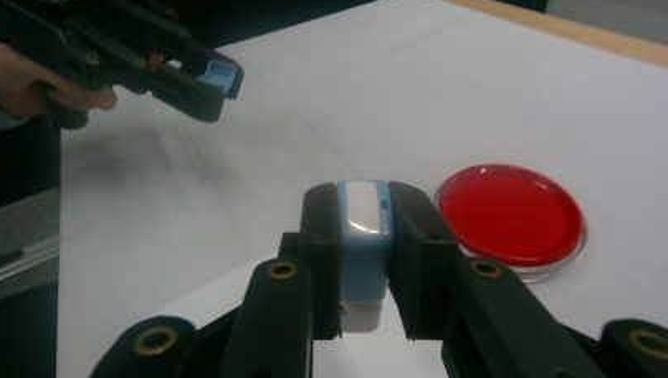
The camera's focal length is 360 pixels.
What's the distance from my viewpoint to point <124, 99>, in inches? 14.8 inches
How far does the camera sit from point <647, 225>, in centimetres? 20.4 centimetres
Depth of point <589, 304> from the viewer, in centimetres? 17.5 centimetres
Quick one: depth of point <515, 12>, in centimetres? 49.4 centimetres
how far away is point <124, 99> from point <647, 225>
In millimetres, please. 448 millimetres
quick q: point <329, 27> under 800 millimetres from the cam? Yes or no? yes
